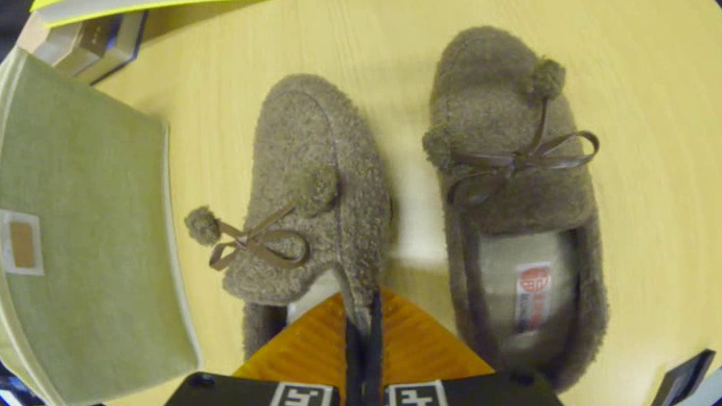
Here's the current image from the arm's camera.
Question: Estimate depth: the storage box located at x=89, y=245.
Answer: Approximately 0.165m.

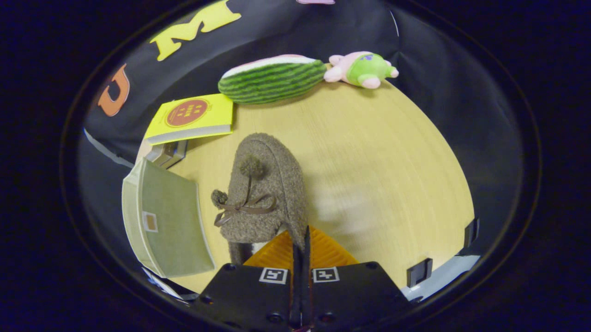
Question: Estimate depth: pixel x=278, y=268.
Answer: Approximately 0.071m.

